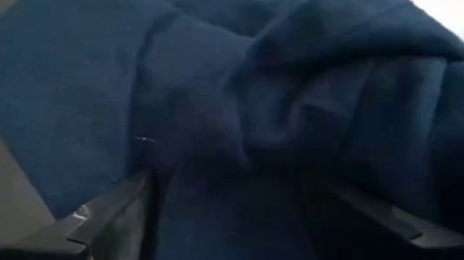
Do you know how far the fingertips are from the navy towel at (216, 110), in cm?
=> 3.0cm
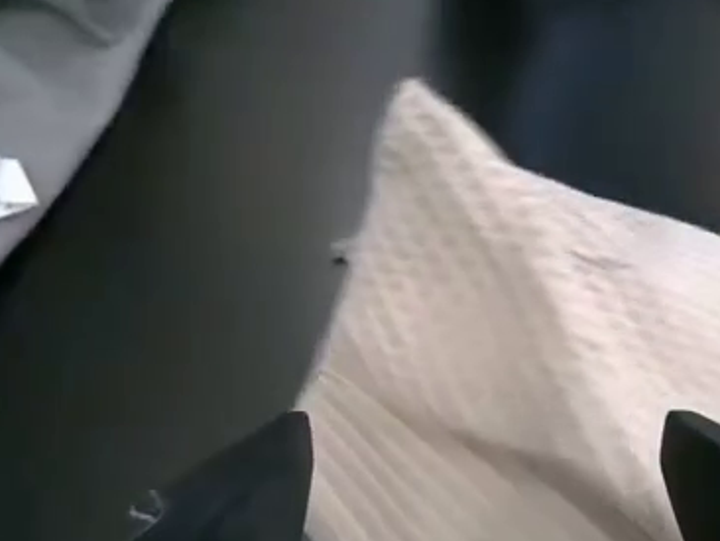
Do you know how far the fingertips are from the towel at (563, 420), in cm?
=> 9.0cm
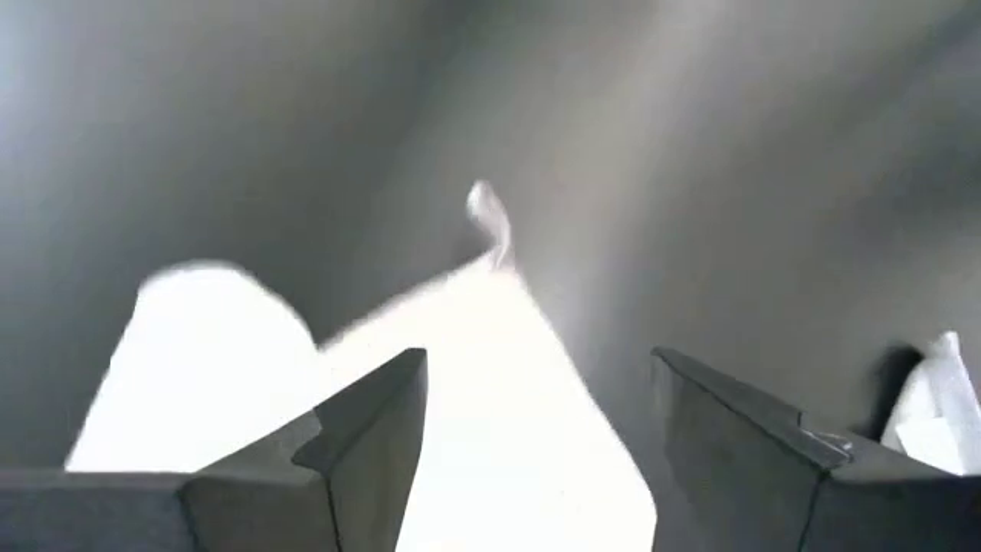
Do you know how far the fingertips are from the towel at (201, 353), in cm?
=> 15.3cm
